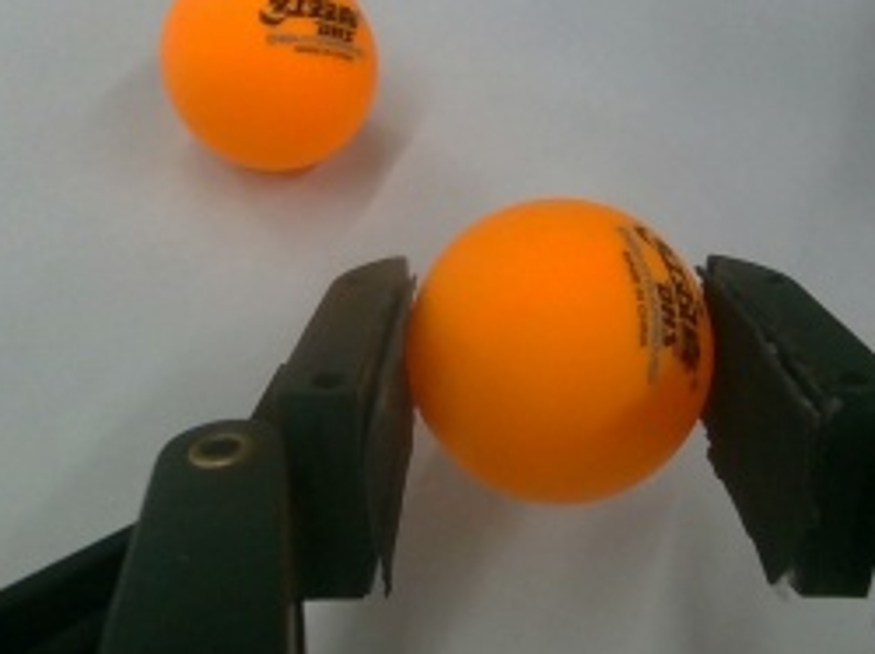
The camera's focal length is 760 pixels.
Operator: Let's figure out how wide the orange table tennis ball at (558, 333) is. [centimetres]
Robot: 3.3 centimeters
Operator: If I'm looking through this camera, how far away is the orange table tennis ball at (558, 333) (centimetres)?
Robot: 7.4 centimeters
